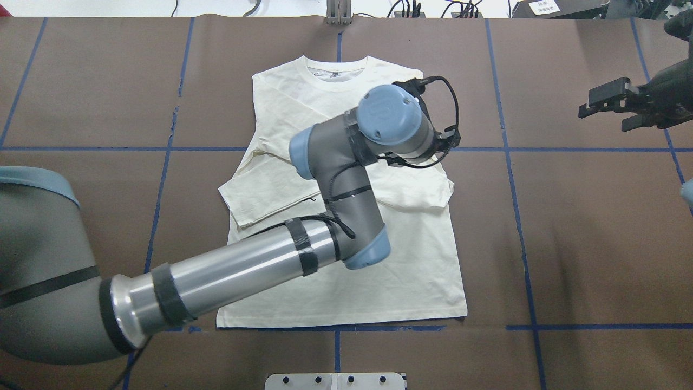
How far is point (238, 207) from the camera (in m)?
0.833
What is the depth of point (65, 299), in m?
0.408
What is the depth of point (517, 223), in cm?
83.6
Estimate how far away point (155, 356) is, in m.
0.733
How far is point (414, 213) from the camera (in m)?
0.832
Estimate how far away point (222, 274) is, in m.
0.469
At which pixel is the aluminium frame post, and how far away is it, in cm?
(339, 12), 99.1 cm
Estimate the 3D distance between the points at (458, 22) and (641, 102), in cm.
59.8
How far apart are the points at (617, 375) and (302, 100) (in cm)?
88.7
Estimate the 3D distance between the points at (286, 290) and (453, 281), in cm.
34.8
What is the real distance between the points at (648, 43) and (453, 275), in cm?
86.1
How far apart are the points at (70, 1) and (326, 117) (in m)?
0.971
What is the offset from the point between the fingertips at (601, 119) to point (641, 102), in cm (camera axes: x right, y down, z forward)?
-0.4, -0.7, -9.4
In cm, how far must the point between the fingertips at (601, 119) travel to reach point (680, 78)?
15.8
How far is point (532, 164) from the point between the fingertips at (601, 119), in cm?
24.4
